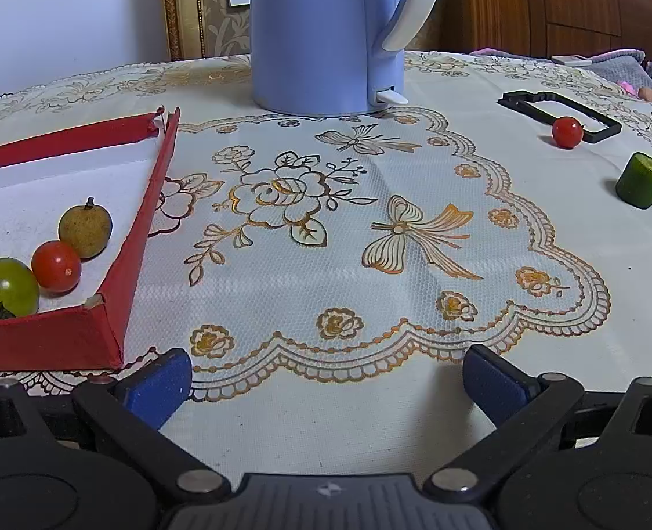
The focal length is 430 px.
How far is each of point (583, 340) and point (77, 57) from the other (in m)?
1.00

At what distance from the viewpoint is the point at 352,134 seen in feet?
1.04

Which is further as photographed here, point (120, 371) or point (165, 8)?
point (165, 8)

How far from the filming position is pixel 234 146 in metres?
0.31

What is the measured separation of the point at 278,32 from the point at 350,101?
0.278ft

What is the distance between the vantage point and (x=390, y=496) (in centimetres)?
5.4

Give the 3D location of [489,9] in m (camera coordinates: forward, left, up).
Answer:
(0.804, -0.370, 0.572)

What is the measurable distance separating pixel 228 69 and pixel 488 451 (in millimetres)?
522

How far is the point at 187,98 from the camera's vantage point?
40.3 cm

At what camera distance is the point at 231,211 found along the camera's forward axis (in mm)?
237

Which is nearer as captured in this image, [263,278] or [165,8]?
[263,278]

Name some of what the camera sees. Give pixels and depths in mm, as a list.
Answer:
- cherry tomato [567,133]: 302 mm
- brown longan [85,224]: 190 mm
- red tomato [56,266]: 170 mm
- green chunk [641,180]: 234 mm

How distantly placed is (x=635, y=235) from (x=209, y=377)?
24.8 centimetres

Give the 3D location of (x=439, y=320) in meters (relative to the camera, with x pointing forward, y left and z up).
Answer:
(0.173, -0.046, -0.023)

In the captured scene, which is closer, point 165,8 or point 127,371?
point 127,371

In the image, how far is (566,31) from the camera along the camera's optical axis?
0.89m

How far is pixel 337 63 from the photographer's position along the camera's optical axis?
1.061 ft

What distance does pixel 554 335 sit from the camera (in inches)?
6.43
